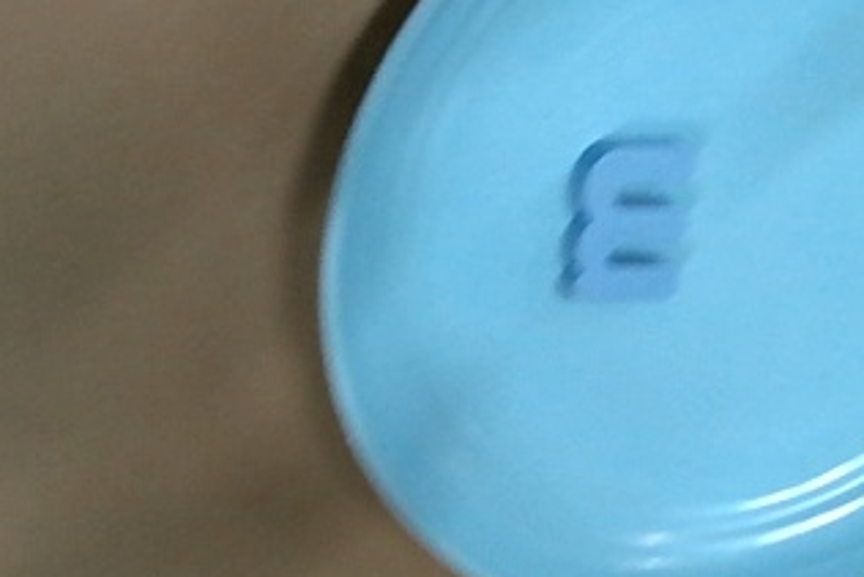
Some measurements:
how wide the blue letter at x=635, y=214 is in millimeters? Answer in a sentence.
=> I'd put it at 24 millimeters.
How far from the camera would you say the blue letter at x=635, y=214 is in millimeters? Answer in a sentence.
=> The depth is 227 millimeters.
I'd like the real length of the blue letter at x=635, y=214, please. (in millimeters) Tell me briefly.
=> Around 37 millimeters long.
